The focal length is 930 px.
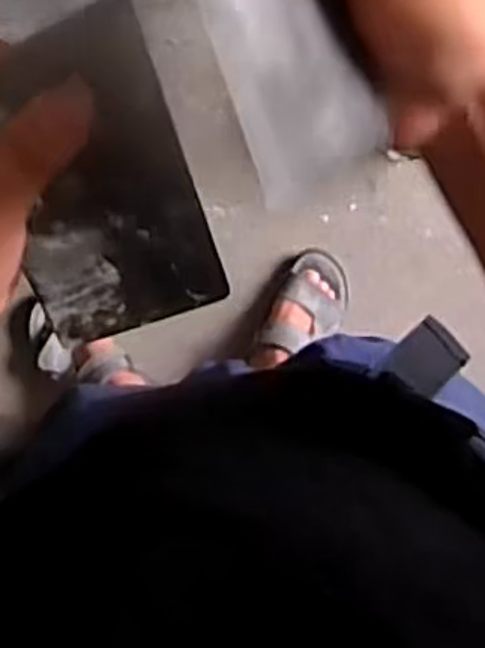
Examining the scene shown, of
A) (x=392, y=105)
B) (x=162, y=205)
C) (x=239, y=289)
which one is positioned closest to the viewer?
(x=392, y=105)

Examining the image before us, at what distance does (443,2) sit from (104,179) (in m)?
0.136

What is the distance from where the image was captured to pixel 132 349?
51.30 inches

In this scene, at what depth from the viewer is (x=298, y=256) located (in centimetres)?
134.8

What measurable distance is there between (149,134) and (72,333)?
0.096 meters

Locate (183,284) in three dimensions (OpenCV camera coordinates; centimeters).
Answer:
(-2.4, -1.6, 37.4)

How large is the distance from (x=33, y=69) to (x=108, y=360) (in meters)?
0.983

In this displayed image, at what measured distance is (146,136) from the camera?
327 mm

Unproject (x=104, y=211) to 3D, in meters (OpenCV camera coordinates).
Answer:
(-0.052, -0.042, 0.346)

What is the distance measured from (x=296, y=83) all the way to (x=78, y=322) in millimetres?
159

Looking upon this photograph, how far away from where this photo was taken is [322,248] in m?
1.339

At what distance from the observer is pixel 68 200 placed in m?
0.339

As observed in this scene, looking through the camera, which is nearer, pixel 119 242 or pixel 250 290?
pixel 119 242

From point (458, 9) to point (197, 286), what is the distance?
15.5 centimetres

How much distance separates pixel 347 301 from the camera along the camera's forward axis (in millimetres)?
1340

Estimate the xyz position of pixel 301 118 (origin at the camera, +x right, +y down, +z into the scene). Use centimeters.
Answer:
(1.7, -5.9, 26.2)

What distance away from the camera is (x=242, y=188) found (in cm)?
130.1

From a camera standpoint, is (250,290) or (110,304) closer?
(110,304)

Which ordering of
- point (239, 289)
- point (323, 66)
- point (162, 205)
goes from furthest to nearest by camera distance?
1. point (239, 289)
2. point (162, 205)
3. point (323, 66)

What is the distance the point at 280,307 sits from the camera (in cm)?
131.1

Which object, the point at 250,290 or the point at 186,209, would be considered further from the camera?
the point at 250,290

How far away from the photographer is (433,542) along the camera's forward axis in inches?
13.54

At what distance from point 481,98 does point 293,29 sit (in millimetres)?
73
